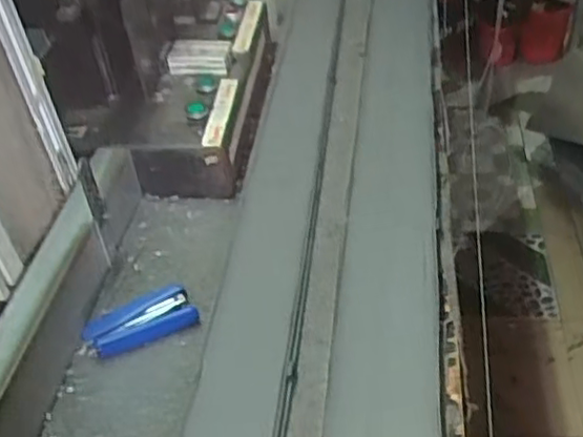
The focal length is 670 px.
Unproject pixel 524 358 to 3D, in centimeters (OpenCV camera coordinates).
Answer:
(63.6, 38.4, 171.3)

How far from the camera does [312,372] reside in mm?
673

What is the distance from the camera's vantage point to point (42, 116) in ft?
2.586

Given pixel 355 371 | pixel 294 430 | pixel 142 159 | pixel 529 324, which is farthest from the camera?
pixel 529 324

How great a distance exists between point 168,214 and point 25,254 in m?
0.203

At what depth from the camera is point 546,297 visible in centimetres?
186.6

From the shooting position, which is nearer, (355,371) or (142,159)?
(355,371)

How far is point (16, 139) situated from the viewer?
28.96 inches

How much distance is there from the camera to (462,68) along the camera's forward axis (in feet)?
8.362

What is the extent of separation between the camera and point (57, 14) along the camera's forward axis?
849 millimetres

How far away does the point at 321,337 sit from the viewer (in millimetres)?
718

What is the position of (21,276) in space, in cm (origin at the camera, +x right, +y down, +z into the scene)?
(-26.2, 6.3, 72.4)

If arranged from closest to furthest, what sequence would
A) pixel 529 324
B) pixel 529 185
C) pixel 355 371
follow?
1. pixel 355 371
2. pixel 529 324
3. pixel 529 185

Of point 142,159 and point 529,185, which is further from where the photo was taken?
point 529,185

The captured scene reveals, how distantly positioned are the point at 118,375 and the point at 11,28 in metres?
0.349

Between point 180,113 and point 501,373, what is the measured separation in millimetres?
1145

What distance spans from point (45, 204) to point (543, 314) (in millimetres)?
1455

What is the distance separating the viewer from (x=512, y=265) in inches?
76.35

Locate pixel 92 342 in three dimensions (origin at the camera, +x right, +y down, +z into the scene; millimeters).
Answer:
(-196, 131, 717)

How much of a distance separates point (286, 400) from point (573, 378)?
4.233 feet

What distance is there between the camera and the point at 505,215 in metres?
2.184

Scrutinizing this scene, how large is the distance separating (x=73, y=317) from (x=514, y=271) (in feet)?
4.840
